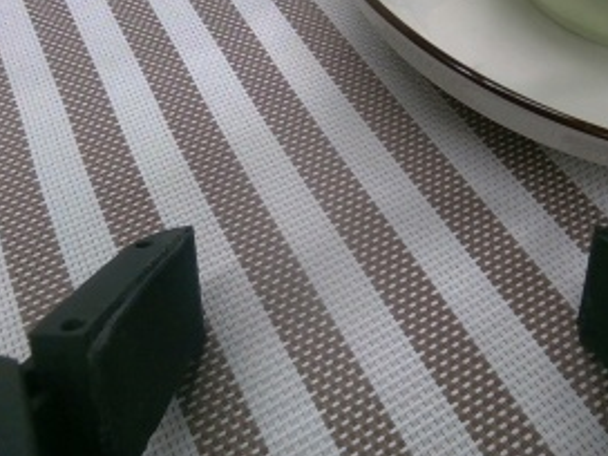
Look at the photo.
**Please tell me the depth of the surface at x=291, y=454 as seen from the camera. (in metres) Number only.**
0.089

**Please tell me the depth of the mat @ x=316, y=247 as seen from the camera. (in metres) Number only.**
0.110

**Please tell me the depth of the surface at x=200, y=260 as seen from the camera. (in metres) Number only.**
0.110

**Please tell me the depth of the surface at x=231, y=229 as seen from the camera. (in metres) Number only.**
0.113

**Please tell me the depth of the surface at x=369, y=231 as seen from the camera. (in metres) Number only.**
0.111

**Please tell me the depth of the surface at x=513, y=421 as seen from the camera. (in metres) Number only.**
0.089

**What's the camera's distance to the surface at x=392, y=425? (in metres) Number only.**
0.091

